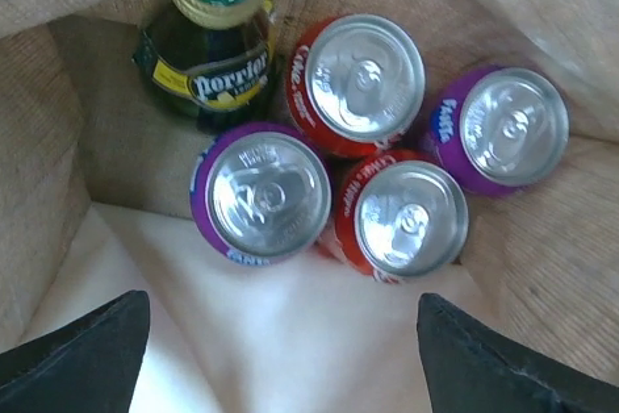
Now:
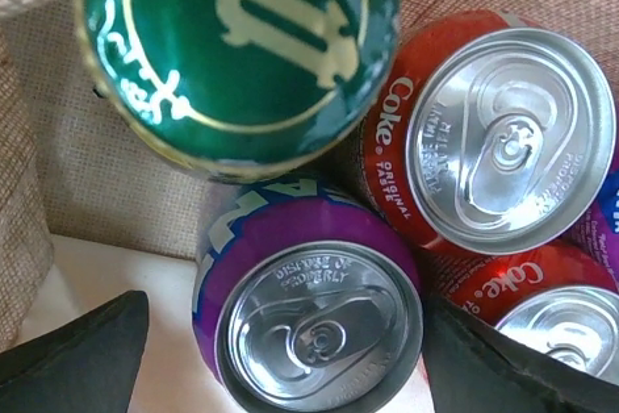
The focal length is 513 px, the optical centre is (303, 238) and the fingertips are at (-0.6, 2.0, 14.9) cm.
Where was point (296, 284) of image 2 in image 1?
[251, 161]
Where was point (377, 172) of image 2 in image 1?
[294, 100]
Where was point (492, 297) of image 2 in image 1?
[367, 175]
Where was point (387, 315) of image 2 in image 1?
[308, 182]
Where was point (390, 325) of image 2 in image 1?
[311, 190]
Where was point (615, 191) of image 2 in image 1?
[437, 117]
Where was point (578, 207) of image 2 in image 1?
[411, 115]
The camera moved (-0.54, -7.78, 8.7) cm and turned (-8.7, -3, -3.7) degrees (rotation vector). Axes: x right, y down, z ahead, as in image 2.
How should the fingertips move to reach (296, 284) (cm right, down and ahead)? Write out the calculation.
Match in image 1: (251, 161)
Lens distortion: small
Corrected for the turn = (251, 161) rotated by (8.7, 3, 3.7) degrees = (284, 77)
Disparity in y = 77 − 284 = -207 px
Pixels from centre = 77 − 238 = -161 px
Depth = (focal length × move down − pixels from centre × move ahead) / disparity = (513 × (-7.78) − (-161) × 8.7) / (-207) = (-3991.14 − (-1400.7)) / (-207) = -2590.44 / (-207) = 12.5 cm
Right of the camera = (x − centre x) × depth / focal length = (296 − 303) × 12.5 / 513 = -0.2 cm
Down from the camera = (y − centre y) × depth / focal length = (284 − 238) × 12.5 / 513 = 1.1 cm
From the fingertips = (right, down, depth) − fingertips = (-0.2, 1.1, 12.5) − (-0.6, 2.0, 14.9) = (0.4, -0.9, -2.4) cm
Would the fingertips close on that exact spot? no
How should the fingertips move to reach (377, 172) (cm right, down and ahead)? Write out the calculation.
Match in image 1: (294, 100)
Lens distortion: small
Corrected for the turn = (294, 100) rotated by (8.7, 3, 3.7) degrees = (333, 13)
Disparity in y = 13 − 172 = -159 px
Pixels from centre = 13 − 238 = -225 px
Depth = (focal length × move down − pixels from centre × move ahead) / disparity = (513 × (-7.78) − (-225) × 8.7) / (-159) = (-3991.14 − (-1957.5)) / (-159) = -2033.64 / (-159) = 12.8 cm
Right of the camera = (x − centre x) × depth / focal length = (377 − 303) × 12.8 / 513 = 1.8 cm
Down from the camera = (y − centre y) × depth / focal length = (172 − 238) × 12.8 / 513 = -1.6 cm
From the fingertips = (right, down, depth) − fingertips = (1.8, -1.6, 12.8) − (-0.6, 2.0, 14.9) = (2.4, -3.6, -2.1) cm
Would the fingertips close on that exact spot? no
